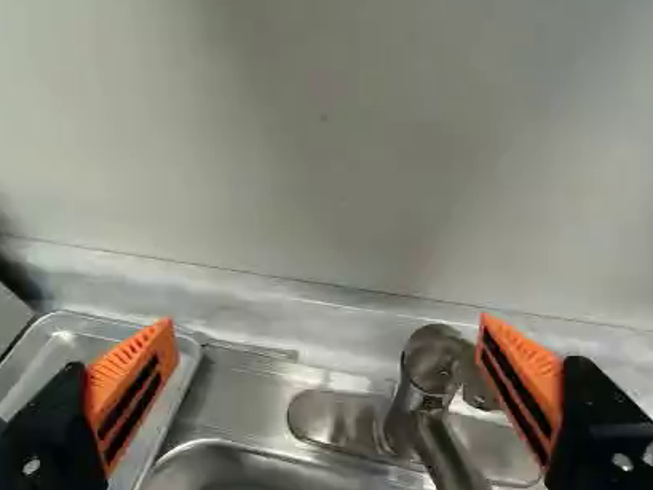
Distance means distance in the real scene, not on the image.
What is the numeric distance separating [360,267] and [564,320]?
8.29 inches

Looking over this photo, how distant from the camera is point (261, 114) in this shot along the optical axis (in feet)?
0.91

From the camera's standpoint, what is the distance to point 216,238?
15.88 inches

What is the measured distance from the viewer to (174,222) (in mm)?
397

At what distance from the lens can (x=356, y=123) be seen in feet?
0.88

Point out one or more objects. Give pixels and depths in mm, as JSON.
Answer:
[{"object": "tray", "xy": [55, 342], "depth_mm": 490}]

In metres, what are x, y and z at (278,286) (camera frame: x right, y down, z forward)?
(-0.054, 0.046, 0.429)

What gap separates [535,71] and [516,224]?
125mm

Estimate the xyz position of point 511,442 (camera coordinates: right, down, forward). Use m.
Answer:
(0.188, 0.201, 0.393)

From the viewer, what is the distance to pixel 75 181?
1.241ft

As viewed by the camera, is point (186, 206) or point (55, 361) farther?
point (55, 361)

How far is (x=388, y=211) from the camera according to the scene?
32.5 centimetres

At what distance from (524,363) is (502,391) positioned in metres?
0.02

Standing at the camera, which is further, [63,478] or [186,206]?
[186,206]

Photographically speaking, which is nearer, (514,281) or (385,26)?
(385,26)

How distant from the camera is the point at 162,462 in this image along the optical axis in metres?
0.40

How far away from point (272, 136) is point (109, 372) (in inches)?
8.09

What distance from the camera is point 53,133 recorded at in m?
0.34
